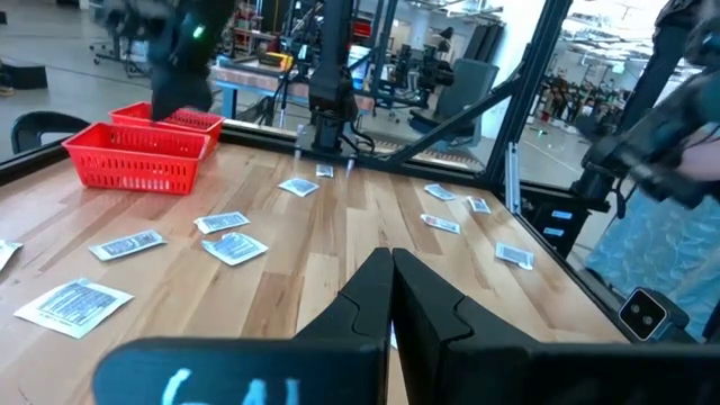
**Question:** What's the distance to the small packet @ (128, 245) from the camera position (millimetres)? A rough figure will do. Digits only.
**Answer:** 375

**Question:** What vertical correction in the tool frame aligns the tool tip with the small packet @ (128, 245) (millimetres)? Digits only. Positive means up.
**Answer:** -111

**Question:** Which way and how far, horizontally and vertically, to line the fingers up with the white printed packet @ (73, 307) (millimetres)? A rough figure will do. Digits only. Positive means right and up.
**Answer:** (-245, -121)

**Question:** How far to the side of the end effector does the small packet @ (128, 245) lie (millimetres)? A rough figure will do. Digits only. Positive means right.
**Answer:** -254

